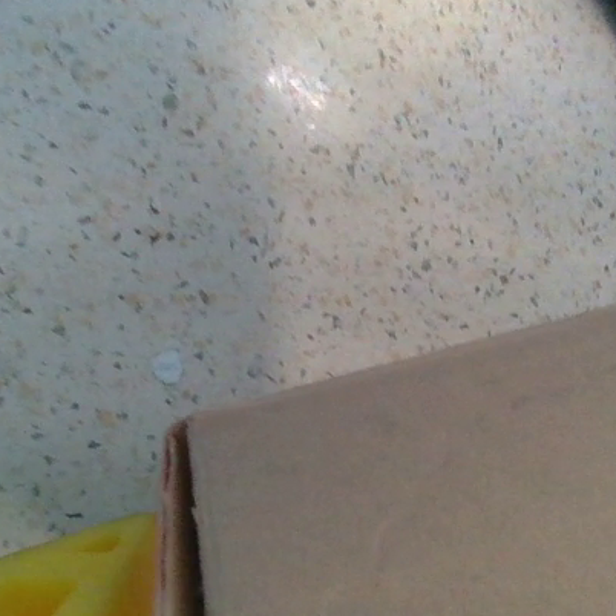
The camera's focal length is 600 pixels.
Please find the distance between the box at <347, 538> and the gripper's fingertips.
My estimate: 2.8 cm.
